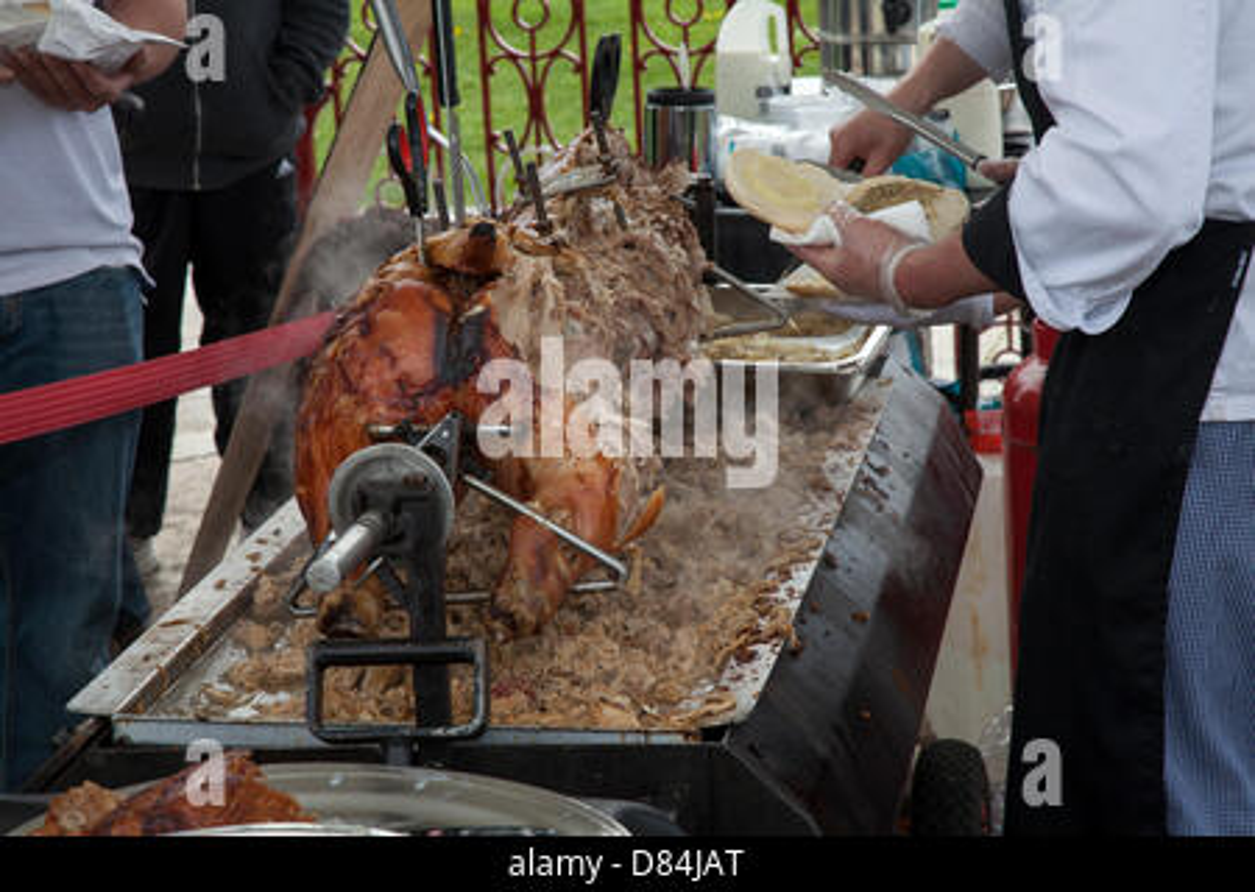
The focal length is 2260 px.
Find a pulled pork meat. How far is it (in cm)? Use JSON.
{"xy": [174, 806], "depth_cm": 177.9}
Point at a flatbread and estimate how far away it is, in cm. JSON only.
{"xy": [782, 190], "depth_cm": 280.0}
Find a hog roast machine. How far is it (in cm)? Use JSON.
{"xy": [709, 765], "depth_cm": 215.7}
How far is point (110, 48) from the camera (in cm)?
275.5
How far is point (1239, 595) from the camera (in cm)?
236.1
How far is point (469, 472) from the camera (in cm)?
234.1
